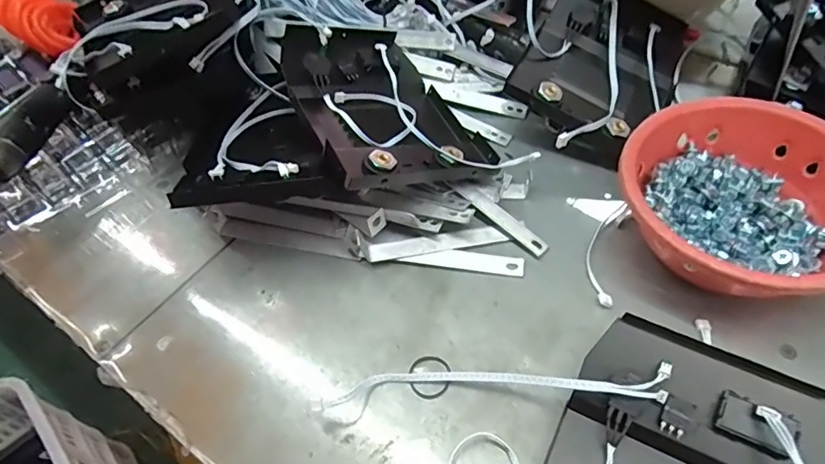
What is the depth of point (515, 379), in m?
0.35
